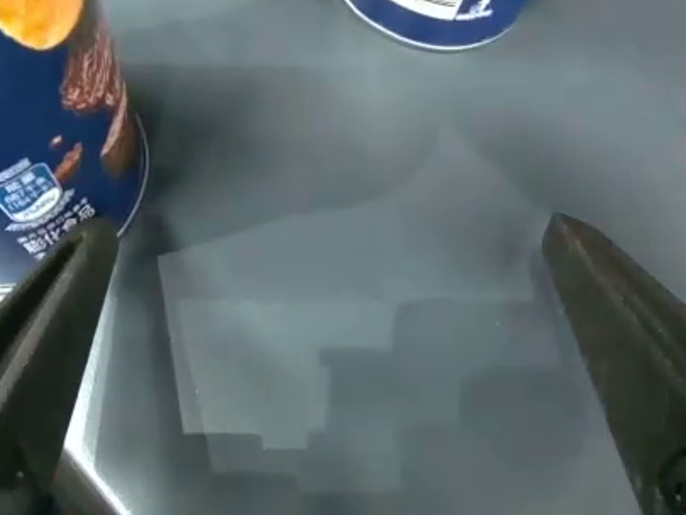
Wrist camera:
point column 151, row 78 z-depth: 16 centimeters.
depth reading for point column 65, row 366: 9 centimeters.
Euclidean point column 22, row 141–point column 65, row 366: 4 centimeters.
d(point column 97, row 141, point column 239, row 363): 6 centimeters.
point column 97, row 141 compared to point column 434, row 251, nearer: Point column 97, row 141.
